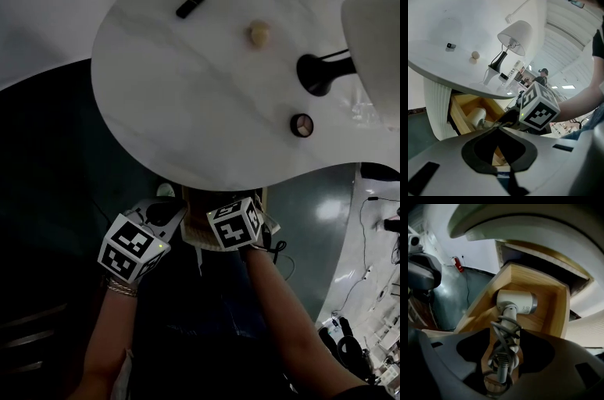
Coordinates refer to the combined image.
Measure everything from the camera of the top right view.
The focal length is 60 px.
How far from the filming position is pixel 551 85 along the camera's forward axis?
12.183 ft

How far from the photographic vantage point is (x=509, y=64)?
46.25 inches

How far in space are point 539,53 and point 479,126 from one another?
3.721m

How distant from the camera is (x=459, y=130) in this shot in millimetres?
181

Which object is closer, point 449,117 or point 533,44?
point 449,117

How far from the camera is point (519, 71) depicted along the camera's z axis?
5.322ft

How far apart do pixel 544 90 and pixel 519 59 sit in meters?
1.502

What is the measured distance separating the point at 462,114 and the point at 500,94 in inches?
5.66

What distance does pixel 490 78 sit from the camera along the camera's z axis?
0.182 metres

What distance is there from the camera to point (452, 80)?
5.8cm

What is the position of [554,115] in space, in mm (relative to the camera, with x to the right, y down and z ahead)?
(96, 33, 107)

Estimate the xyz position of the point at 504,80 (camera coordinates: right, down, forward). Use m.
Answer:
(-0.006, -0.081, 0.286)

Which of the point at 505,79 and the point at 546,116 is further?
the point at 505,79

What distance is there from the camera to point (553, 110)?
10.4cm

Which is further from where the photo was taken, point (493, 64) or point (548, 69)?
point (548, 69)

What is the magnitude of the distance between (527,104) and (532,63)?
4.697 meters

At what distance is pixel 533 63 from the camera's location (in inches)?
148.06

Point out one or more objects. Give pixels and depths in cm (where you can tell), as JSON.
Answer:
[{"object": "drawer", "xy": [462, 105], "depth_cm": 26.0}, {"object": "person", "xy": [542, 76]}, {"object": "hair dryer", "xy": [476, 115], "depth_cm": 22.6}]
